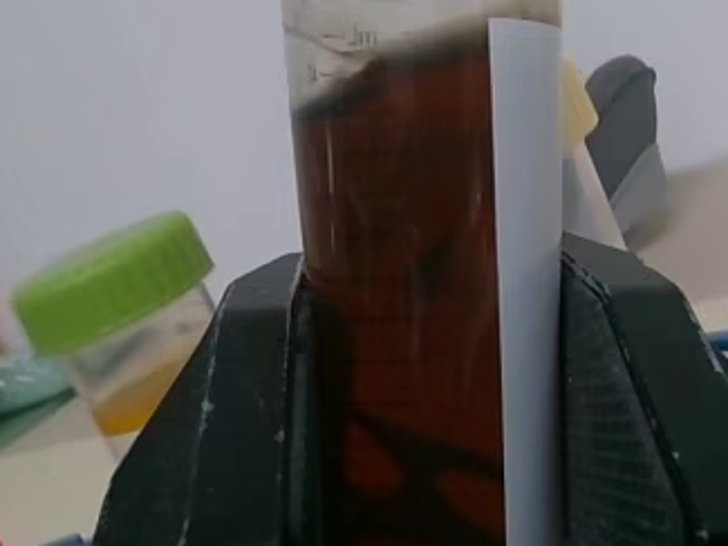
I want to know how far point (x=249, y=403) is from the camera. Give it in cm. 6.7 cm
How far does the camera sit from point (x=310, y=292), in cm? 8.1 cm
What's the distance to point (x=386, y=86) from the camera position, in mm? 73 mm
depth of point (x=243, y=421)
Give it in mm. 66 mm
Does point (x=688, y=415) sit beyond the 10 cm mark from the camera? Nope
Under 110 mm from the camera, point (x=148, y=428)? Yep
